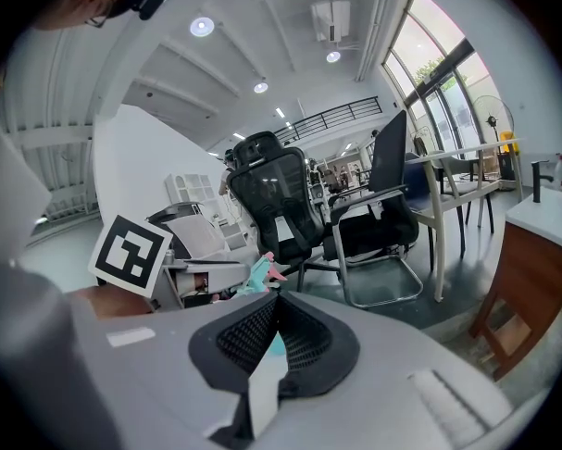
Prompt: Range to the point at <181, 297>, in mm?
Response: 125 mm

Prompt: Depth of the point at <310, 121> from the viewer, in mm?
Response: 4328 mm

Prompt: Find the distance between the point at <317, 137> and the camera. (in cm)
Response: 432.8 cm

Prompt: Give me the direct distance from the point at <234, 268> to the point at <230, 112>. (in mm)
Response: 6748 mm

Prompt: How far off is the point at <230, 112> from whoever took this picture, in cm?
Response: 459.7 cm

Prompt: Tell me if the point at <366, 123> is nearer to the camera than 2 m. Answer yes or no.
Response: No

